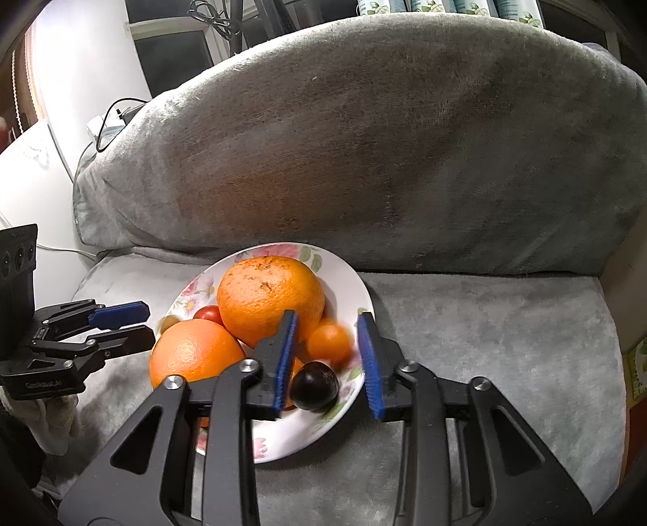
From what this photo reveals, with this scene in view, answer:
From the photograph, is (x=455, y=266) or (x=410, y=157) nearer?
(x=410, y=157)

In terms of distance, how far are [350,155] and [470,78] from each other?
88mm

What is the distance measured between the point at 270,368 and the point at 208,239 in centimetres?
19.7

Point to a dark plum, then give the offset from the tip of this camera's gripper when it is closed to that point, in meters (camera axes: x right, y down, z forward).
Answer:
(315, 384), offset (-0.006, 0.026, -0.021)

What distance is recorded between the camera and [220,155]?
16.3 centimetres

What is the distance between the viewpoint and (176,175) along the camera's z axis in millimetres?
183

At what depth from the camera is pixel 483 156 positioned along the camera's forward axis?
0.385 feet

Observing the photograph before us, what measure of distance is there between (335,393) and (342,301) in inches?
2.67

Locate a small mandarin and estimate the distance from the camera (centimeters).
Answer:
[329, 340], 13.4 centimeters

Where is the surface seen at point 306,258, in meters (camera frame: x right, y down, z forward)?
(-0.015, 0.003, 0.203)

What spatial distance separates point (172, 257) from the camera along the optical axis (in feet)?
1.013

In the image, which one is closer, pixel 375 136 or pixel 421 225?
pixel 375 136

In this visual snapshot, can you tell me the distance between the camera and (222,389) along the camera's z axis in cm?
6.5

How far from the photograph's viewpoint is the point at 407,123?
121 mm

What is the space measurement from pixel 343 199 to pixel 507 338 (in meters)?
0.153

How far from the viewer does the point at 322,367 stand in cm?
11.6

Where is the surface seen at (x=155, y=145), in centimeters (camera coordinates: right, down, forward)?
(-15.0, -9.7, 16.7)

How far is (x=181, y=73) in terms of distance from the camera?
0.601m
